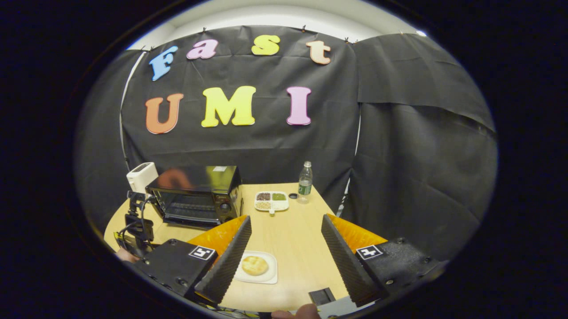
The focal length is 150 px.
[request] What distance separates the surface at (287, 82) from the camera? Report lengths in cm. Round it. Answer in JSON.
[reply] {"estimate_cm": 84}
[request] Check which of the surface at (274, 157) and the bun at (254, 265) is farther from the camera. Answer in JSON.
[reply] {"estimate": "surface at (274, 157)"}
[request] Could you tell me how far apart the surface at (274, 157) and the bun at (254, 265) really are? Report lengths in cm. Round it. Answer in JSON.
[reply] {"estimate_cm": 74}
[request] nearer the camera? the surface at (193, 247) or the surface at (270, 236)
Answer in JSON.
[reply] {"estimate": "surface at (193, 247)"}
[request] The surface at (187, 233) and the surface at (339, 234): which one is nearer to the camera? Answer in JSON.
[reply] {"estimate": "surface at (339, 234)"}
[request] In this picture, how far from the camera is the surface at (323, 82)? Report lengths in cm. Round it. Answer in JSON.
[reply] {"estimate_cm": 85}
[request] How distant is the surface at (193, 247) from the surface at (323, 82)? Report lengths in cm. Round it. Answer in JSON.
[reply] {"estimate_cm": 112}
